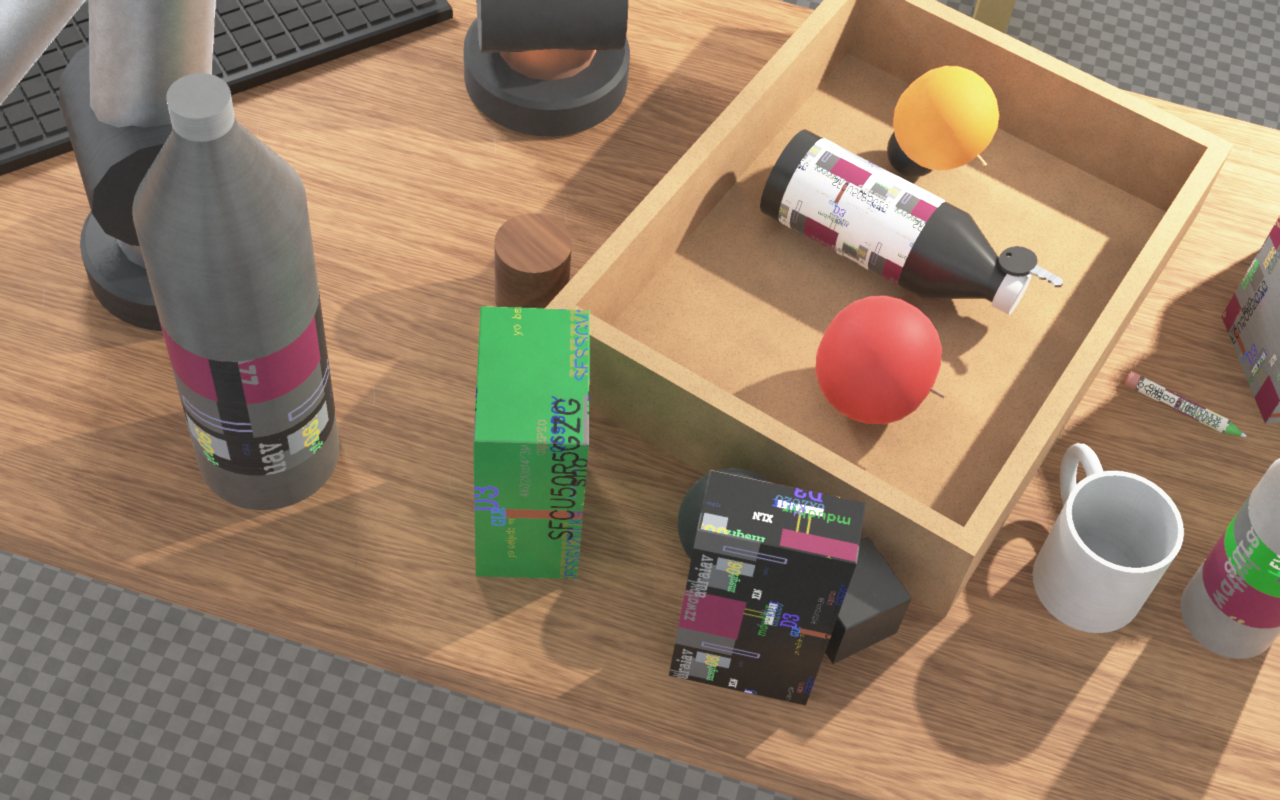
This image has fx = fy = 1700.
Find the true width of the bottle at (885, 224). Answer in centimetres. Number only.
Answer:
6.4
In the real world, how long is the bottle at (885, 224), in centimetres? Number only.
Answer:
18.6
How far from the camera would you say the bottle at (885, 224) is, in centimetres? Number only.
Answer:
113.1
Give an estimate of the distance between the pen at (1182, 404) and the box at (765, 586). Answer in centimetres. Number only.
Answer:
38.9
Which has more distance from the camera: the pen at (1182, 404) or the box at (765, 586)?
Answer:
pen
